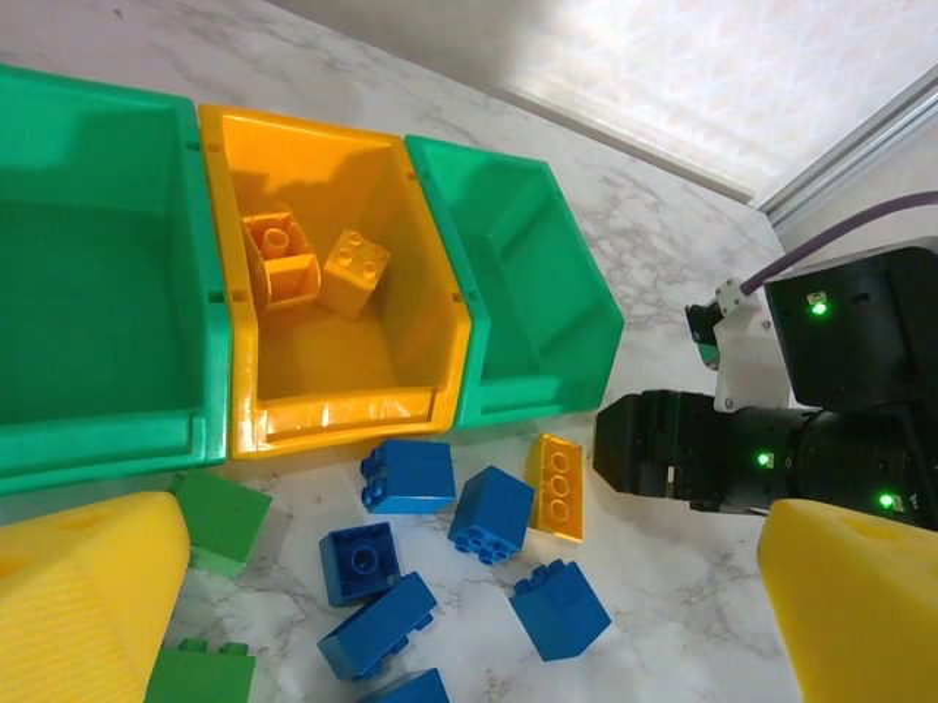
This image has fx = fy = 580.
<question>Regarding the picture, is the loose orange brick @ (557, 486) down or up from the yellow-orange bin @ (337, 359)?</question>
<answer>Down.</answer>
<question>Does a forward move of 0.35 m leave the gripper's fingertips short of the yellow-orange bin @ (337, 359)?</question>
<answer>No.</answer>
<question>To get the yellow-orange bin @ (337, 359) over to the green bin @ (88, 279), would it have to go right or left in the image?</question>
<answer>Left.</answer>
<question>Which way do you shift the gripper sideways to widen the gap between it and the loose orange brick @ (557, 486)?</question>
<answer>Left.</answer>
<question>Would the fingertips overshoot the loose orange brick @ (557, 486) if the gripper advanced 0.5 m?</question>
<answer>Yes.</answer>
<question>Picture-wise, is the loose orange brick @ (557, 486) up or down from the green bin @ (88, 279)?</question>
<answer>Down.</answer>
